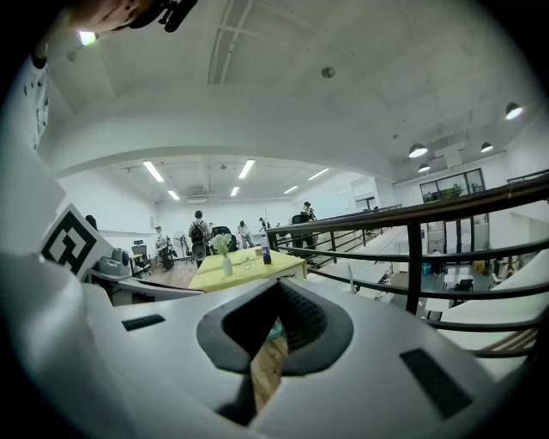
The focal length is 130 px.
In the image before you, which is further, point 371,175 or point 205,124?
point 371,175

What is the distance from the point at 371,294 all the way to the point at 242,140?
4.585 metres

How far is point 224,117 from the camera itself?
4.987ft

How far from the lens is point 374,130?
268.1 cm

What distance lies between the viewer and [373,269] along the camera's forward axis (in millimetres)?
2874

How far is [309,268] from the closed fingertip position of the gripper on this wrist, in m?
1.099

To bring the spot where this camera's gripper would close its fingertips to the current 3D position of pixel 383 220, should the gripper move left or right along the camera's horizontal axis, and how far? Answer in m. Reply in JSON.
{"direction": "right", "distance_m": 0.504}

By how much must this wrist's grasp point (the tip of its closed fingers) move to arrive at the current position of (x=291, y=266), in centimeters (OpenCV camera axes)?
(9.7, 30.6, 76.8)

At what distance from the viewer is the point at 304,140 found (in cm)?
216.1

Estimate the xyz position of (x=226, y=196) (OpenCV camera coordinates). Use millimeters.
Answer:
(-2429, -868, 5722)

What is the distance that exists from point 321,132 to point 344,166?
0.999 meters

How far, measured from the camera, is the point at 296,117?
2.103 meters

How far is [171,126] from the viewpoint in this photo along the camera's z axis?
119.1cm

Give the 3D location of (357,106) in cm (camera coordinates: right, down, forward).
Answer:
(172.5, -238.4, 206.5)

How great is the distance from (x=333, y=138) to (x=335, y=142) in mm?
113

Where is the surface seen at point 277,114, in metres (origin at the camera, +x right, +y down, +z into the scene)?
(-0.016, -1.763, 1.922)

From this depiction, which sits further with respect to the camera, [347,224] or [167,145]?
[167,145]

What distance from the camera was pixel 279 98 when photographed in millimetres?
1968

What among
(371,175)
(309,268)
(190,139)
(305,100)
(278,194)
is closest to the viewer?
(309,268)

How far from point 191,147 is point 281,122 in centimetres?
150.5

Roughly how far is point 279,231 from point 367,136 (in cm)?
403.2

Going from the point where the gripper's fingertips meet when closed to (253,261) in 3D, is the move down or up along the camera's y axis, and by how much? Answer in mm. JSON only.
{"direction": "down", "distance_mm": 360}

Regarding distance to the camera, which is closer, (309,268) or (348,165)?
(309,268)

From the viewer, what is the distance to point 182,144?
126.9 cm

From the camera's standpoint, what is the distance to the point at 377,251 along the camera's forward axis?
2.738 metres

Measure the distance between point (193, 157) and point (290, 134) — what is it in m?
2.956

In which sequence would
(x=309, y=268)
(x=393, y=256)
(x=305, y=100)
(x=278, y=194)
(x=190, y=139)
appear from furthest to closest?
(x=278, y=194)
(x=305, y=100)
(x=190, y=139)
(x=309, y=268)
(x=393, y=256)
